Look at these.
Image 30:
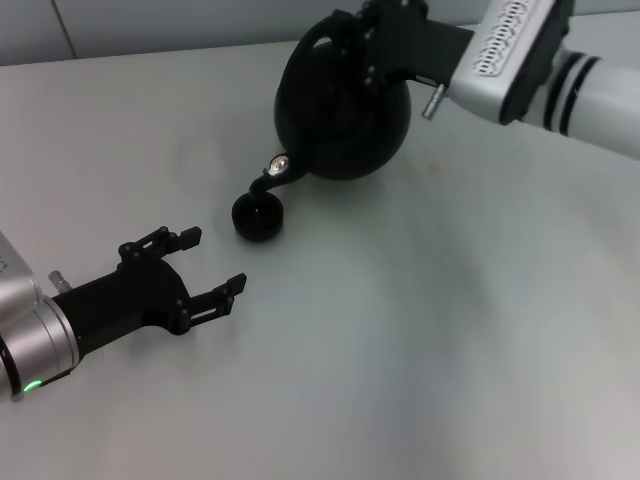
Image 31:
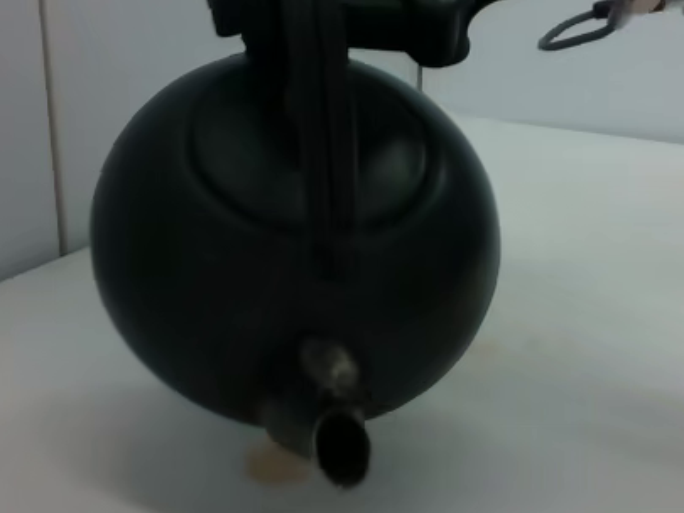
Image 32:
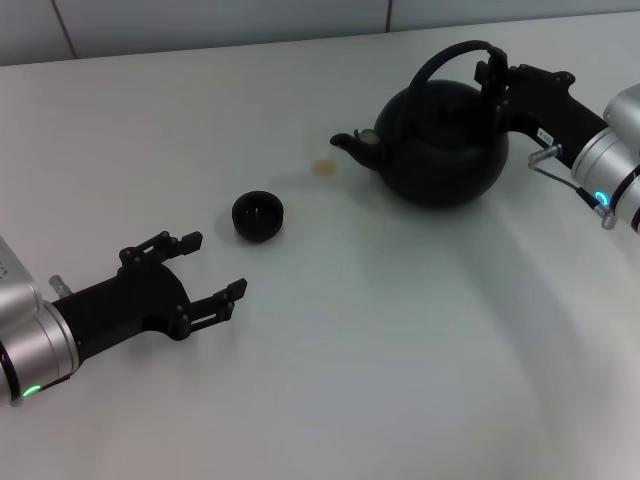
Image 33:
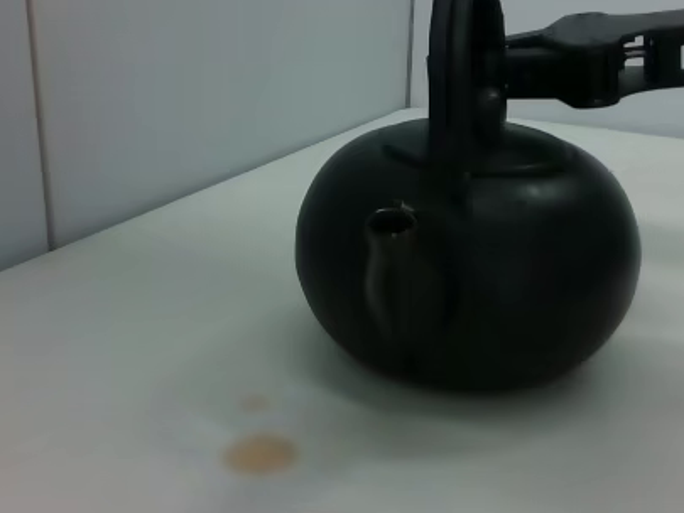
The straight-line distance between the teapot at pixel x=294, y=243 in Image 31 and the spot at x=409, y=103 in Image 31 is 5.8 centimeters.
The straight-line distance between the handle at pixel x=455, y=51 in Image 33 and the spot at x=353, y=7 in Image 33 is 39.7 centimeters.
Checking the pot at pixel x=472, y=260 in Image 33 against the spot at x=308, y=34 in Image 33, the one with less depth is the pot at pixel x=472, y=260 in Image 33.
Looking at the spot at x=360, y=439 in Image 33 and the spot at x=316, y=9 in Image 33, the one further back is the spot at x=316, y=9 in Image 33.
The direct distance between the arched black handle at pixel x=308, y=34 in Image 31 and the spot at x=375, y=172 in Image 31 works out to 4.5 centimeters.
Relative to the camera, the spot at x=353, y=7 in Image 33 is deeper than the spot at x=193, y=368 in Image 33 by 32.5 centimeters.
